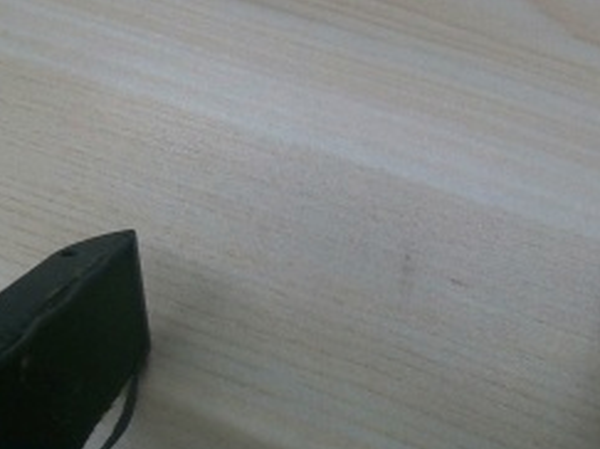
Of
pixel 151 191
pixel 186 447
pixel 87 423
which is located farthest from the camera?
pixel 151 191

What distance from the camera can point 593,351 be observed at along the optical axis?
93 mm

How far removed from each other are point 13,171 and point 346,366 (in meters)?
0.084

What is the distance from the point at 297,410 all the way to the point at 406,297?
0.029 metres

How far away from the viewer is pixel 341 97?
0.407ft

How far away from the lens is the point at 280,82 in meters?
0.128

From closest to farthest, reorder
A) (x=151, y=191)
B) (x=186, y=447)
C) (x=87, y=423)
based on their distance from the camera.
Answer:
1. (x=87, y=423)
2. (x=186, y=447)
3. (x=151, y=191)

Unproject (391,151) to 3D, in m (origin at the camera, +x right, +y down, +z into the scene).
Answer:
(0.020, -0.016, 0.116)

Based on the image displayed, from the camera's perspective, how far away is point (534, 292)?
0.325 feet

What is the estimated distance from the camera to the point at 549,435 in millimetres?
88

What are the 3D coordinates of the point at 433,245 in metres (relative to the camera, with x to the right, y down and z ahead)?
(0.027, 0.004, 0.106)

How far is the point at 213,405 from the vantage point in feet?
0.318

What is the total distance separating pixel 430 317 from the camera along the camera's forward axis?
9.9 centimetres

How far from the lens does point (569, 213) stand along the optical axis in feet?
0.346

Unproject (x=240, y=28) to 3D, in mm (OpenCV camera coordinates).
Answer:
(-15, -50, 136)

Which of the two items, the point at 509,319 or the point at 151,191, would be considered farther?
the point at 151,191

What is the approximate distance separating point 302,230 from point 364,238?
0.50 inches

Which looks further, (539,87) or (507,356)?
(539,87)

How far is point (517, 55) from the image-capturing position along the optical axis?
125 millimetres

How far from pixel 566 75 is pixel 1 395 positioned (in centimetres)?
12.4

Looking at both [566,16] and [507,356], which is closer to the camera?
[507,356]

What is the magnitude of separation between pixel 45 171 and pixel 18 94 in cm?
2.4

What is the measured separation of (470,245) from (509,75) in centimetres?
4.6
